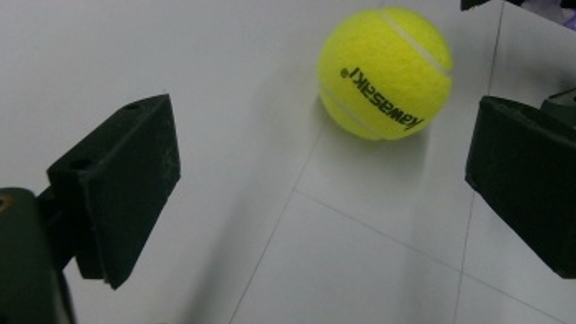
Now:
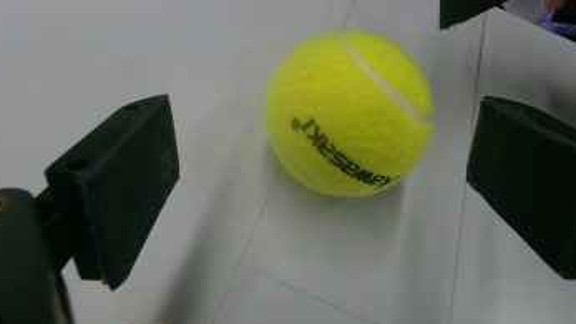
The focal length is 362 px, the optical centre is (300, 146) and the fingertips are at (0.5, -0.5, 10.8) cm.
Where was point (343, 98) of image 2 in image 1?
[381, 51]
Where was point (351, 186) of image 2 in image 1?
[385, 124]
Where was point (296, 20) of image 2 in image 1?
[336, 10]
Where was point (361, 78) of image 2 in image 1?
[395, 37]
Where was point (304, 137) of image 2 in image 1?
[351, 82]
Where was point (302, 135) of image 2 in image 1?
[349, 81]
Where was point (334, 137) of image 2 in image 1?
[374, 80]
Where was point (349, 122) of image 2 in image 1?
[386, 69]
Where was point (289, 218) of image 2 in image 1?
[333, 158]
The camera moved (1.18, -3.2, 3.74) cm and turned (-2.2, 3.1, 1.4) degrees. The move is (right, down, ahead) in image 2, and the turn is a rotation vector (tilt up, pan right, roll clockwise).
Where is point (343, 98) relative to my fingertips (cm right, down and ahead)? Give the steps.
Same point in image 1: (381, 51)
Lens distortion: small
With the camera's turn undone = (381, 51) rotated by (2.2, -3.1, -1.4) degrees = (359, 35)
Shift in y = 35 - 98 = -63 px
Pixels from centre = 35 - 146 = -111 px
Depth = (focal length * move down - pixels from centre * move ahead) / shift = (362 * (-3.2) - (-111) * 3.74) / (-63) = (-1158.4 - (-415.14)) / (-63) = -743.26 / (-63) = 11.8 cm
Right of the camera = (x - centre x) * depth / focal length = (343 - 300) * 11.8 / 362 = 1.4 cm
Down from the camera = (y - centre y) * depth / focal length = (98 - 146) * 11.8 / 362 = -1.6 cm
From the fingertips = (right, down, depth) - fingertips = (1.4, -1.6, 11.8) - (0.5, -0.5, 10.8) = (0.9, -1.1, 1.0) cm
Would closing now pinch that exact spot? maybe
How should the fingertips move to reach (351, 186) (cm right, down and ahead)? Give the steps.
Same point in image 1: (385, 124)
Lens distortion: small
With the camera's turn undone = (385, 124) rotated by (2.2, -3.1, -1.4) degrees = (364, 109)
Shift in y = 109 - 186 = -77 px
Pixels from centre = 109 - 146 = -37 px
Depth = (focal length * move down - pixels from centre * move ahead) / shift = (362 * (-3.2) - (-37) * 3.74) / (-77) = (-1158.4 - (-138.38)) / (-77) = -1020.02 / (-77) = 13.2 cm
Right of the camera = (x - centre x) * depth / focal length = (351 - 300) * 13.2 / 362 = 1.9 cm
Down from the camera = (y - centre y) * depth / focal length = (186 - 146) * 13.2 / 362 = 1.5 cm
From the fingertips = (right, down, depth) - fingertips = (1.9, 1.5, 13.2) - (0.5, -0.5, 10.8) = (1.4, 2.0, 2.4) cm
Would closing now pinch that exact spot? no
